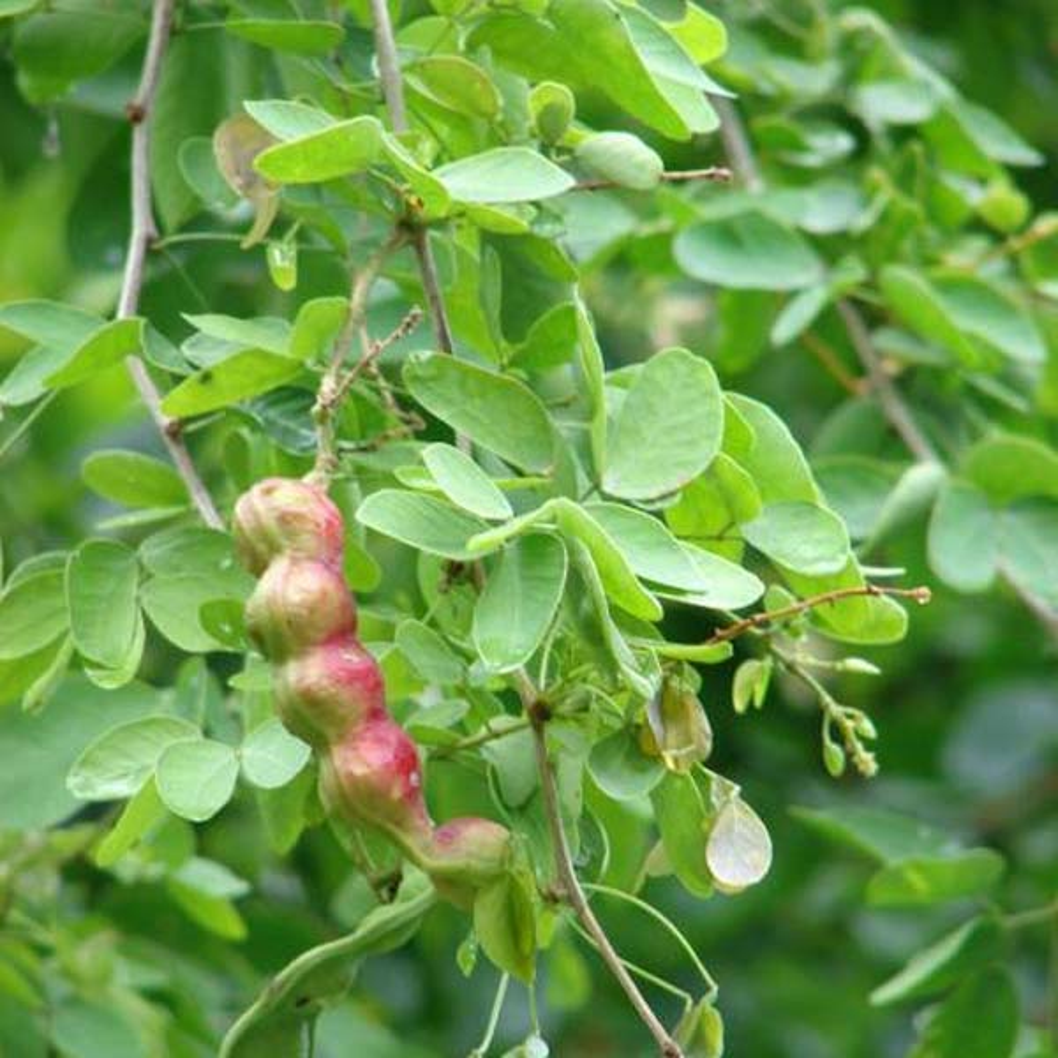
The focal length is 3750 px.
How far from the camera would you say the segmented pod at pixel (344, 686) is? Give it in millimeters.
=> 576
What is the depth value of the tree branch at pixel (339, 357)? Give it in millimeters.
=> 623
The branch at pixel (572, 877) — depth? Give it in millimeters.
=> 595
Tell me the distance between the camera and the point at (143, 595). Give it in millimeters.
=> 672
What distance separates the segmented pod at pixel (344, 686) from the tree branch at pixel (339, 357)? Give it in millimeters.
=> 71
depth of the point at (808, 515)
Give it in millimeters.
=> 646
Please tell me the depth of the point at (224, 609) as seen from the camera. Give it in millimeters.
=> 647
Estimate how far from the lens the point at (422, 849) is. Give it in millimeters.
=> 590
